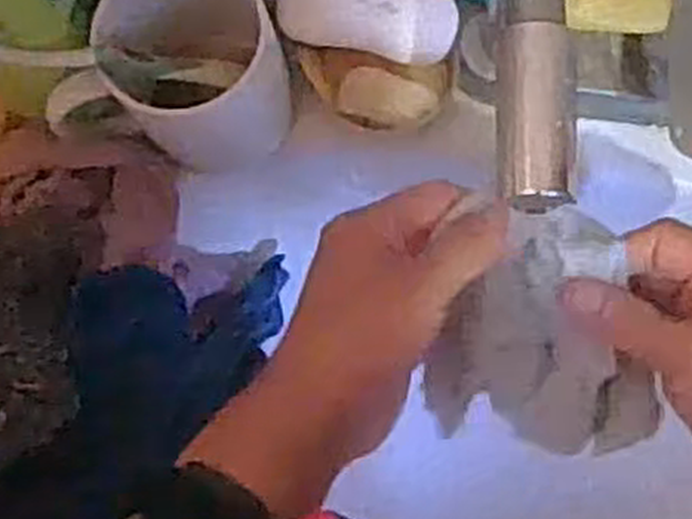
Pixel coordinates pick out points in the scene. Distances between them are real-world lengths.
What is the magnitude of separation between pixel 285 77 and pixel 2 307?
0.18 metres

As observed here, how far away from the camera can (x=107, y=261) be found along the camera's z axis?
54.4 cm

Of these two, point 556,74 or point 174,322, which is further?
point 174,322

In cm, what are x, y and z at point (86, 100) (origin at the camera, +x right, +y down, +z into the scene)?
(-12.7, -7.9, 53.6)

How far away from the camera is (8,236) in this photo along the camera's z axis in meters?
0.53

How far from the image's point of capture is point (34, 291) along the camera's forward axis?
1.734 feet

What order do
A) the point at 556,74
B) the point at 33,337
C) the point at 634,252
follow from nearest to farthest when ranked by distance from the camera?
the point at 556,74, the point at 634,252, the point at 33,337

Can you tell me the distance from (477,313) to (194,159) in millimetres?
198

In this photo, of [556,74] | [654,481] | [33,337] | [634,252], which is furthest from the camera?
[654,481]

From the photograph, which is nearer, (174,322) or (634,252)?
(634,252)

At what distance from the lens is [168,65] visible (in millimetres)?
510

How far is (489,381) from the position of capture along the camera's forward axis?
0.45 metres

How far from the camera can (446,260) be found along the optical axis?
1.421 feet

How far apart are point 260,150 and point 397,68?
0.295 feet

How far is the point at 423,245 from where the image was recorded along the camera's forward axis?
17.41 inches

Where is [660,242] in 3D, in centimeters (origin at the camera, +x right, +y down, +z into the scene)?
(13.3, -0.7, 44.6)

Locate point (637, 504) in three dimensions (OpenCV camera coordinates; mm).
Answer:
(172, 145, 625)

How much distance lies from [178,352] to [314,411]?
0.19 metres

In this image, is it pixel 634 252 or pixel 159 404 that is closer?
pixel 634 252

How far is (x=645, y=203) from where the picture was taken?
0.57m

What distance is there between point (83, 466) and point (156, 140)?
0.17 meters

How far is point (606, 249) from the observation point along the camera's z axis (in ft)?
1.44
